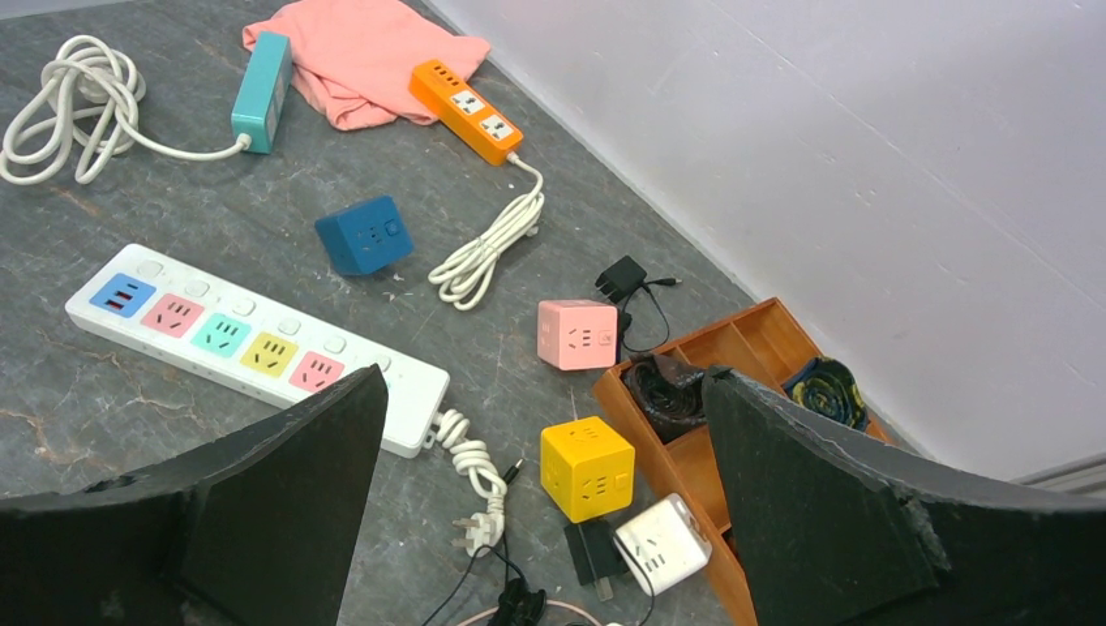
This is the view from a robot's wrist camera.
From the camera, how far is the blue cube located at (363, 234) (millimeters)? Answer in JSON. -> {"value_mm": 513}
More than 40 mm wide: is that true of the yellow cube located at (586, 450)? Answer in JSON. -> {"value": true}
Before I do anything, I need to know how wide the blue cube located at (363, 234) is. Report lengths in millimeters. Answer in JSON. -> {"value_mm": 77}
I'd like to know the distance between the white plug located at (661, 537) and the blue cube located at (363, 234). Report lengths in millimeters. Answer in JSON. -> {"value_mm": 366}
